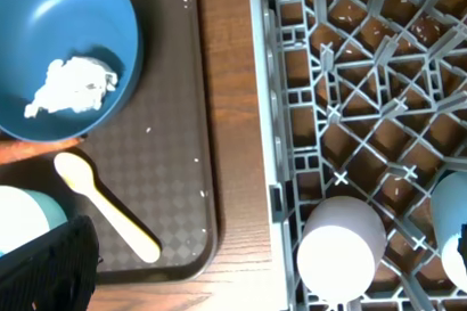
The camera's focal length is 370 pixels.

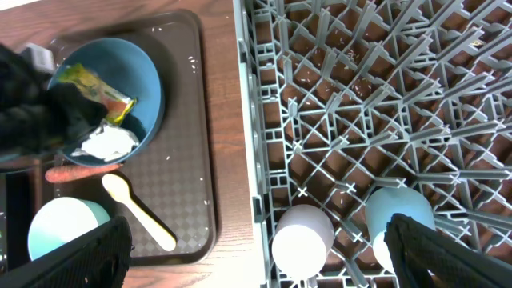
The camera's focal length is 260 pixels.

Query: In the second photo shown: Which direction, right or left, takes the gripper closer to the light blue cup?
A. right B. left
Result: B
